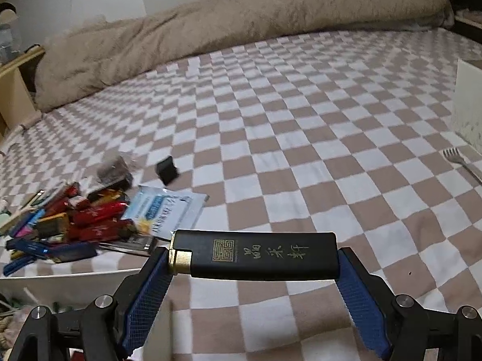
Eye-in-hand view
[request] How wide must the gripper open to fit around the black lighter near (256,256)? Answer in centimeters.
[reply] 2.2cm
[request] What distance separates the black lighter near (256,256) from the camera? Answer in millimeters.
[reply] 107mm
